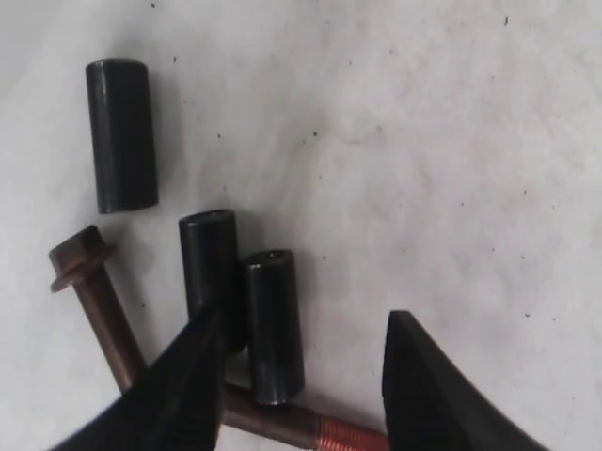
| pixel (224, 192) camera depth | 13.9 centimeters. |
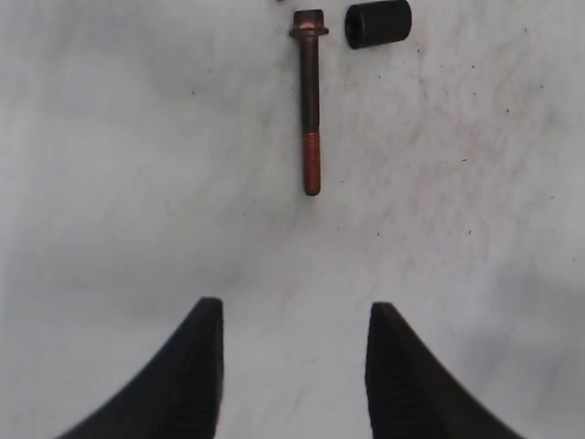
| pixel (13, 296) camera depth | 17.9 centimeters. |
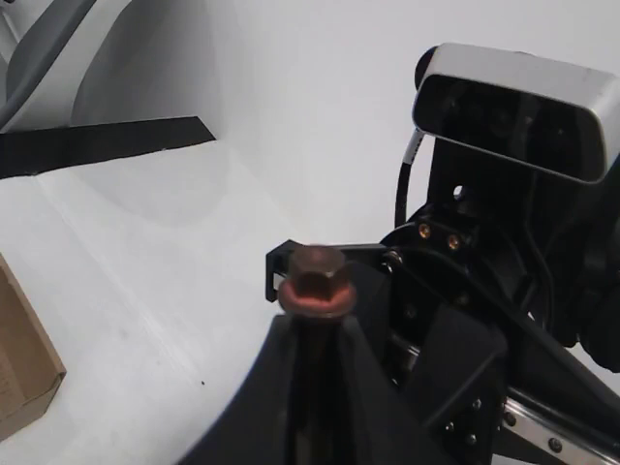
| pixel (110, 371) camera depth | 36.8 centimeters. |
